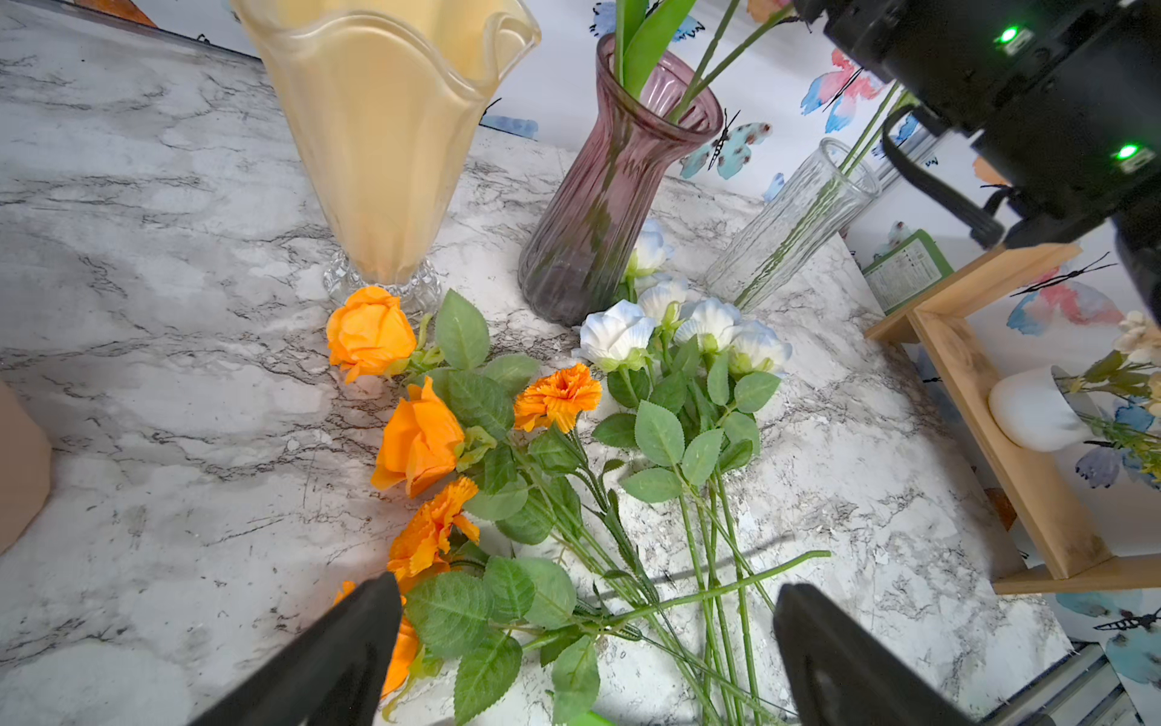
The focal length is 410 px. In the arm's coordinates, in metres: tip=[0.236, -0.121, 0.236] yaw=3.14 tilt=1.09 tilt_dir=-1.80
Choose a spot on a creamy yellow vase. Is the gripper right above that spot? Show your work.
Creamy yellow vase: at (389, 74)
Spot straight below the gripper: (464, 630)
Offset right in the picture ≈ -0.087 m
Offset up in the picture ≈ 0.186 m
Picture right, in the arm's axes = (cos(yaw), sin(yaw)) = (cos(3.14), sin(3.14)) = (-1.000, 0.002)
Picture up, in the arm's axes = (-sin(yaw), cos(yaw)) = (-0.002, -1.000)
Move = offset right × picture right + offset up × picture up = -0.087 × (-1.000, 0.002) + 0.186 × (-0.002, -1.000) = (0.087, -0.186) m
Target = tip + move = (0.236, -0.121) + (0.087, -0.186) = (0.323, -0.307) m
Length of the move = √(0.087² + (-0.186)²) = 0.205 m
Lined up (within 0.02 m)? 0.205 ≥ 0.02, so no
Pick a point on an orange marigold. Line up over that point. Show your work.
Orange marigold: at (566, 394)
Spot straight below the gripper: (464, 630)
Offset right in the picture ≈ 0.045 m
Offset up in the picture ≈ 0.135 m
Picture right, in the arm's axes = (cos(yaw), sin(yaw)) = (cos(3.14), sin(3.14)) = (-1.000, 0.002)
Picture up, in the arm's axes = (-sin(yaw), cos(yaw)) = (-0.002, -1.000)
Move = offset right × picture right + offset up × picture up = 0.045 × (-1.000, 0.002) + 0.135 × (-0.002, -1.000) = (-0.045, -0.135) m
Target = tip + move = (0.236, -0.121) + (-0.045, -0.135) = (0.191, -0.256) m
Length of the move = √((-0.045)² + (-0.135)²) = 0.142 m
Lined up before moving (within 0.02 m)? 0.142 ≥ 0.02, so no
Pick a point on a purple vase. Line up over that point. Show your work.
Purple vase: at (574, 258)
Spot straight below the gripper: (464, 630)
Offset right in the picture ≈ 0.049 m
Offset up in the picture ≈ 0.263 m
Picture right, in the arm's axes = (cos(yaw), sin(yaw)) = (cos(3.14), sin(3.14)) = (-1.000, 0.002)
Picture up, in the arm's axes = (-sin(yaw), cos(yaw)) = (-0.002, -1.000)
Move = offset right × picture right + offset up × picture up = 0.049 × (-1.000, 0.002) + 0.263 × (-0.002, -1.000) = (-0.050, -0.263) m
Target = tip + move = (0.236, -0.121) + (-0.050, -0.263) = (0.186, -0.384) m
Length of the move = √((-0.050)² + (-0.263)²) = 0.268 m
Lined up before moving (within 0.02 m)? 0.268 ≥ 0.02, so no
